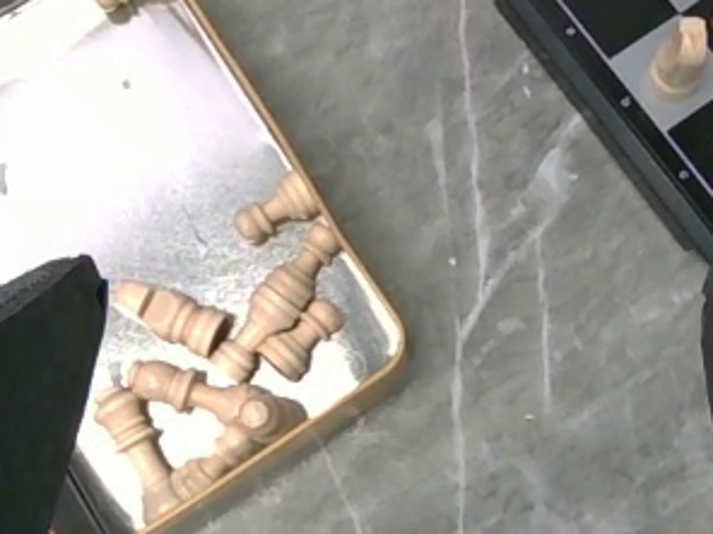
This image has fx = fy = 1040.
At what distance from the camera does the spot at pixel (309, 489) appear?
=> 34.8 centimetres.
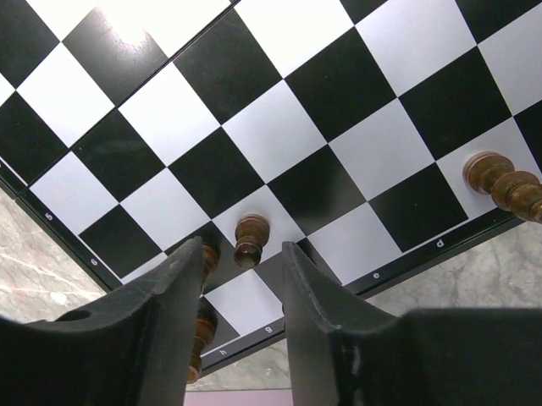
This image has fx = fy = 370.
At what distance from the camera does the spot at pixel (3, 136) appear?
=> 16.1 centimetres.
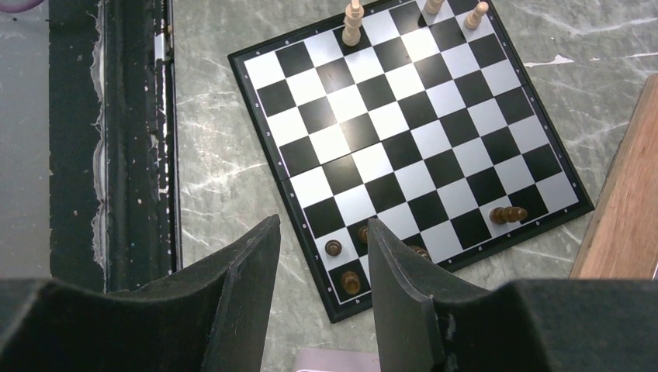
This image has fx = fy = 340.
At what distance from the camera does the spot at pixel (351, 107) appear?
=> 33.5 centimetres.
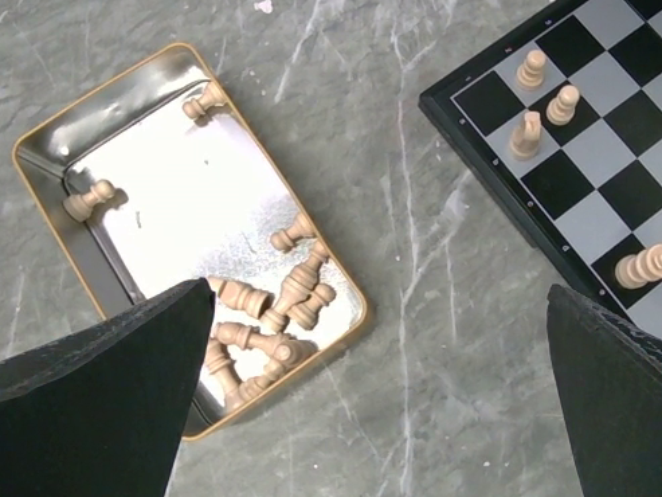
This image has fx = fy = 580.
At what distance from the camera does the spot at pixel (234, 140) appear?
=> 36.9 centimetres.
